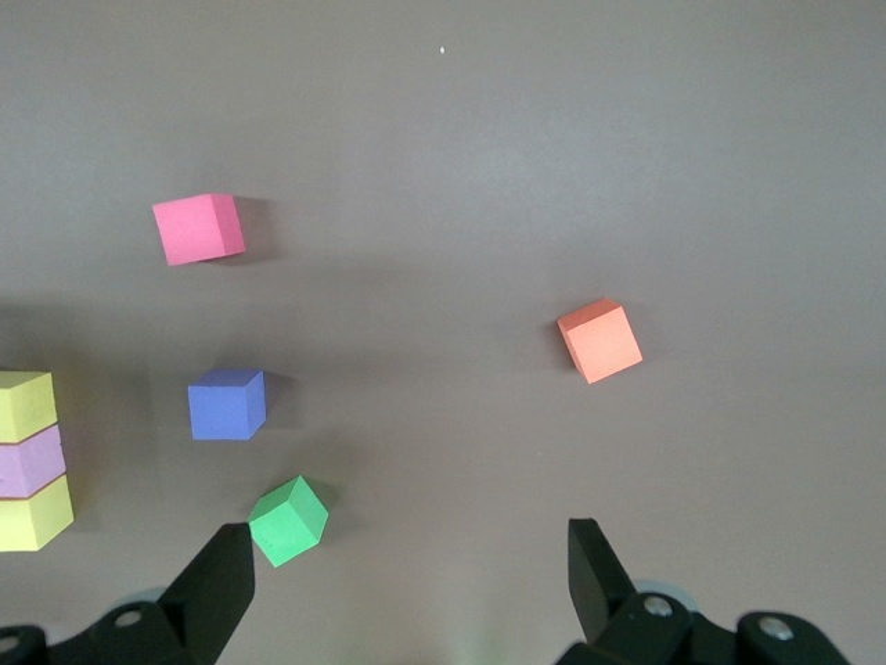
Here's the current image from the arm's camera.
Operator question: how far should I jog the arm left/right and up/down to center on the orange cube?
Answer: right 16.8 centimeters and up 1.8 centimeters
Checking: how far is the orange cube from my camera right now?
Answer: 53.8 centimeters
